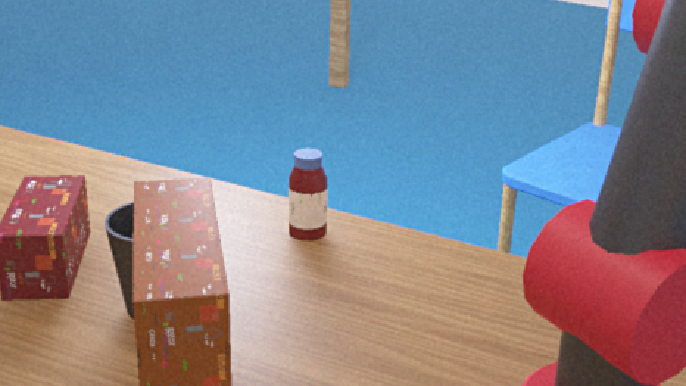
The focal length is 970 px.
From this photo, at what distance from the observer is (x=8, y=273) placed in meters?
0.94

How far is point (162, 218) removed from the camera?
65.6 centimetres

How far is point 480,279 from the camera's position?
1.01 meters

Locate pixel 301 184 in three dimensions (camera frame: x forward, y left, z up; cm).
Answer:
(104.8, 4.5, 0.9)

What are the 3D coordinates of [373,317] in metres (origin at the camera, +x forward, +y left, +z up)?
(0.937, -0.030, -0.120)

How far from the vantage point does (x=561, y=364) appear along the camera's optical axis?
29.13 inches

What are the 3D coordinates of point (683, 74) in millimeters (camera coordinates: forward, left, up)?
(640, -231, 80)

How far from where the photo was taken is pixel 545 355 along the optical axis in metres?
0.88

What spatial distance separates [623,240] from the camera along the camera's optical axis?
674 mm

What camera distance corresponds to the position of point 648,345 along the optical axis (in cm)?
66.5

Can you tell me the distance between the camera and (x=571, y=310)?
695 mm

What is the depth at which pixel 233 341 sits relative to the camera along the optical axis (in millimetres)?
897
